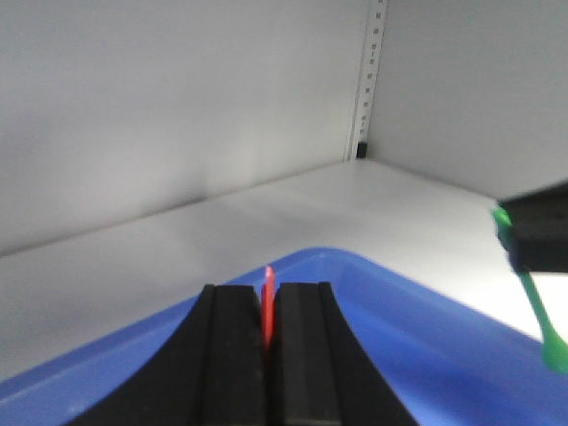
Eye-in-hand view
- What distance is the point at column 142, row 390 from the camera at? Measure in metres.
- About 0.07 m
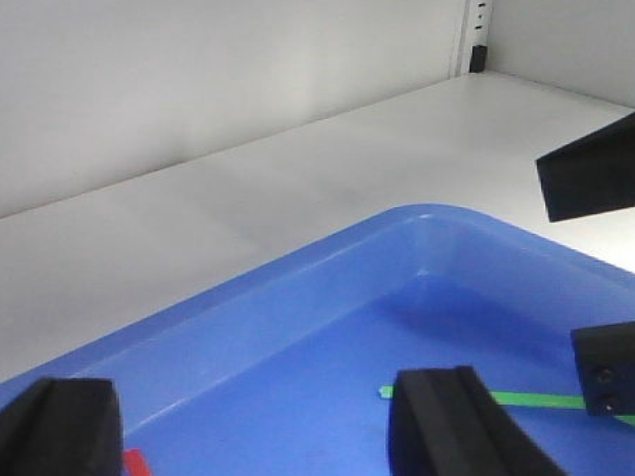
- What distance is the point at column 502, row 105 from the camera at? Measure in metres.
- About 0.60 m
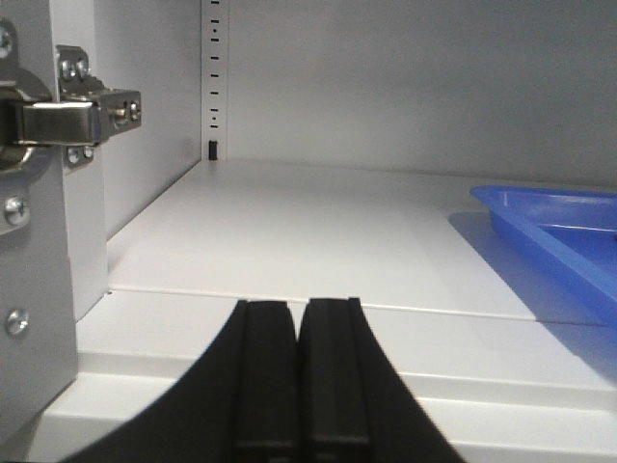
- What distance is the point at column 176, row 387 from the camera at? Measure in metres.
- About 0.08 m
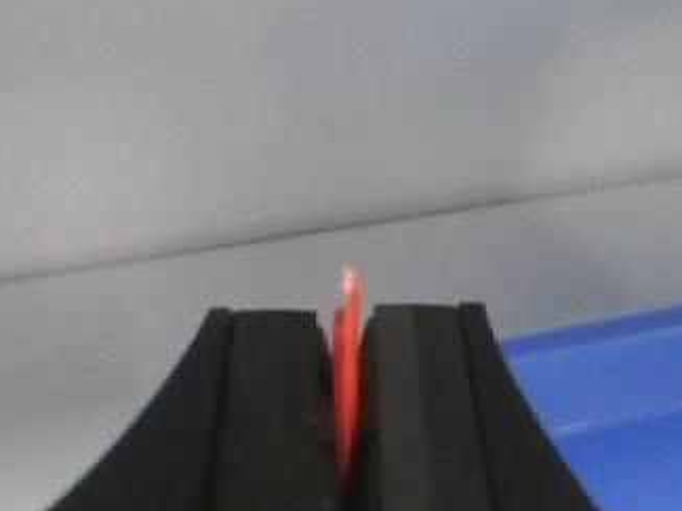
- What distance is the point at column 645, row 377 from the camera at? Measure in metres.
- About 0.41 m
